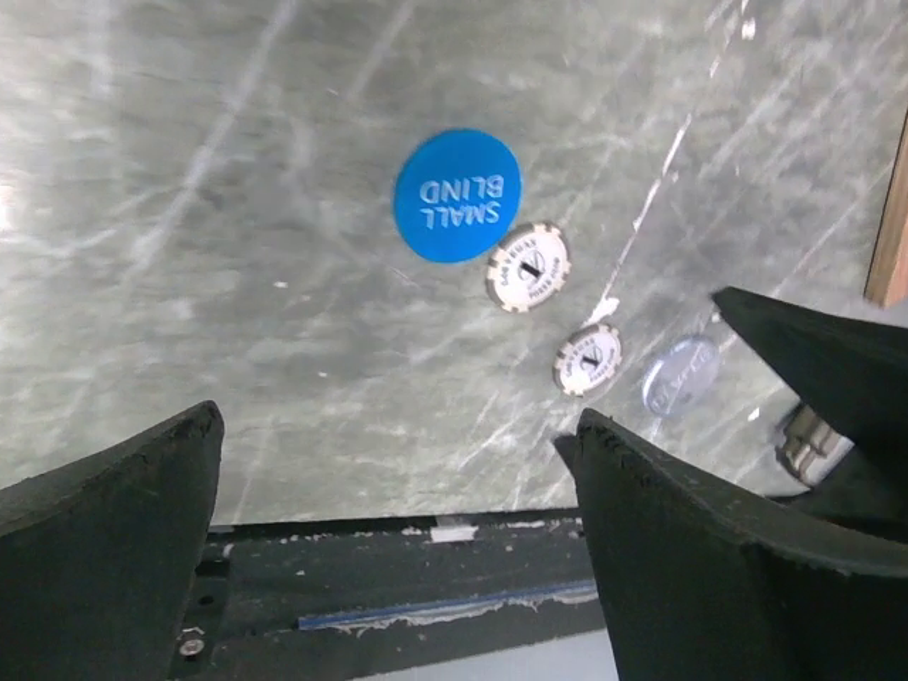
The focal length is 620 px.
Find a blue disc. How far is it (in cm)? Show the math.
Pixel: (460, 185)
Endpoints: (408, 245), (506, 146)
Span in pixels = √((506 - 408)² + (245 - 146)²) = 139 px
Physical span ≈ 5.1 cm
Depth = focal length · physical span / span in pixels = 620 · 5.1 / 139 = 22.7 cm
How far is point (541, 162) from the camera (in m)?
0.236
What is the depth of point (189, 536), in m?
0.126
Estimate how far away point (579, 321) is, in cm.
28.9
